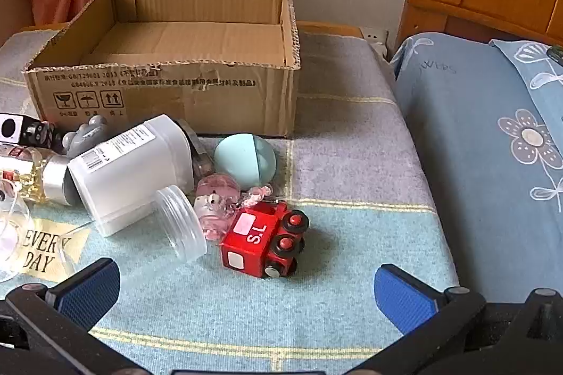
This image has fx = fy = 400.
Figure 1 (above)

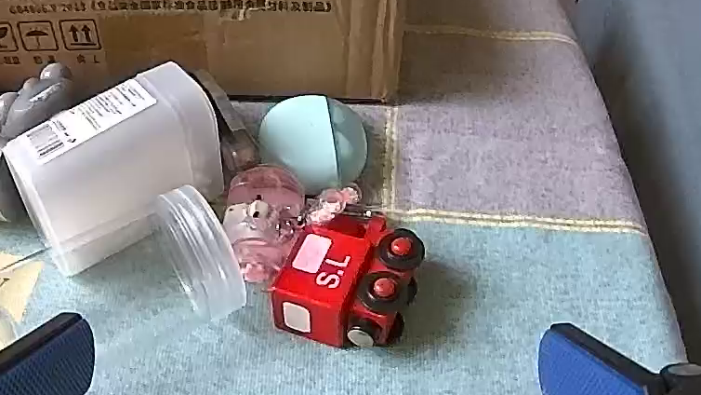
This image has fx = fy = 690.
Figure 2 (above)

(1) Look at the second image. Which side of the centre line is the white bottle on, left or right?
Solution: left
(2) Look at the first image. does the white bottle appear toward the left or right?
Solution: left
